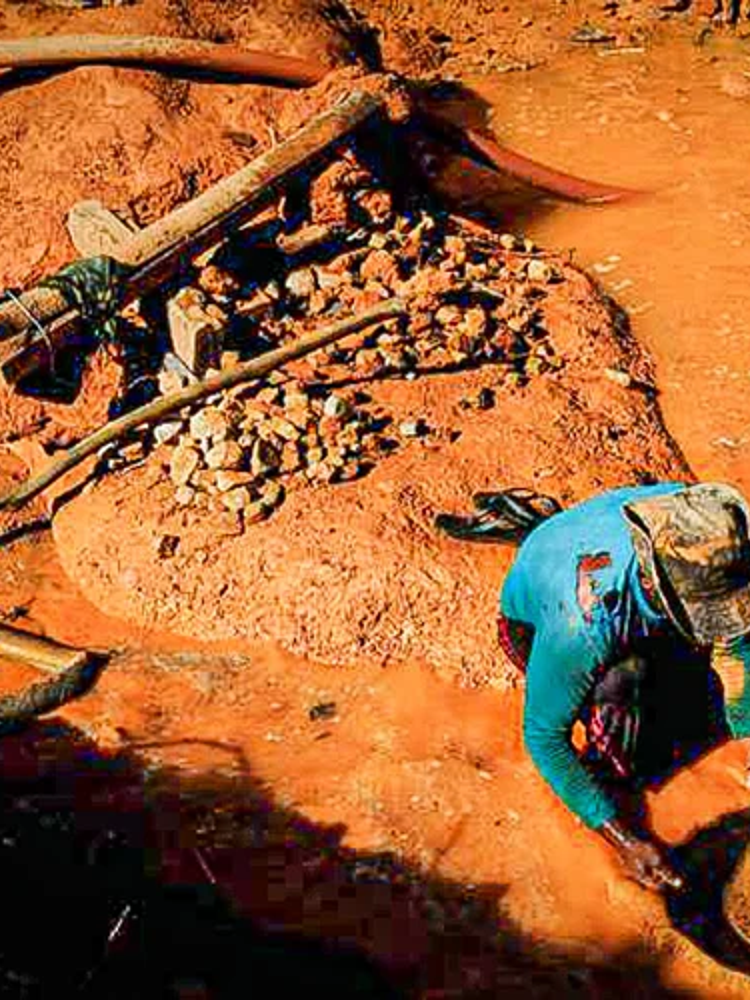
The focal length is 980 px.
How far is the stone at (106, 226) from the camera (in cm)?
459.0
